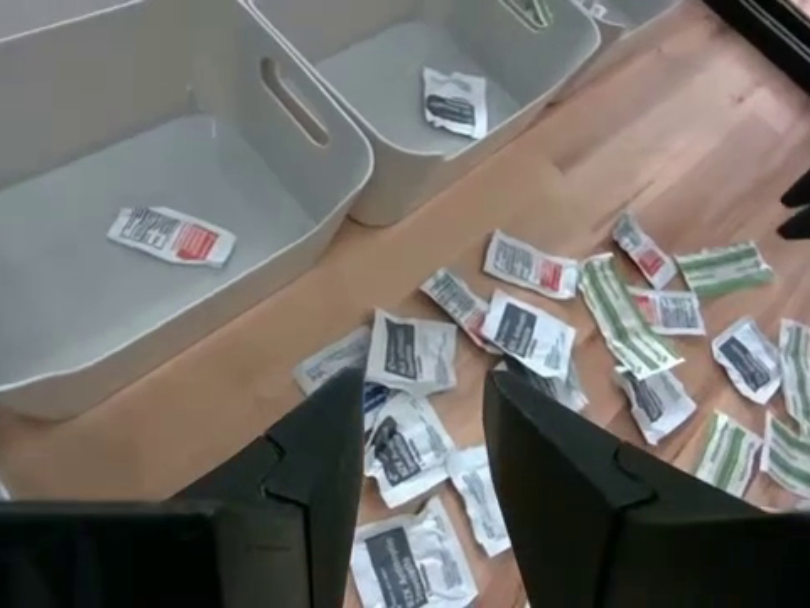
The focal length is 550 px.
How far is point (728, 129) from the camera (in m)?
0.479
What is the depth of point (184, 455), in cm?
25.6
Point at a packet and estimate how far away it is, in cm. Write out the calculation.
Position in the image: (186, 242)
Edge pixels: (118, 217), (226, 256)
Size in the image = √((226 − 118)² + (256 − 217)²) = 115 px
Real size ≈ 6.1 cm
Distance from the camera = focal length × real size / size in the image = 550 × 6.1 / 115 = 29.2 cm
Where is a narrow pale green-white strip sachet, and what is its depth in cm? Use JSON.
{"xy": [723, 271], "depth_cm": 40.0}
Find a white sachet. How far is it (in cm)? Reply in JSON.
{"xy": [412, 348], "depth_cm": 30.5}
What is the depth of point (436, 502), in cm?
27.4
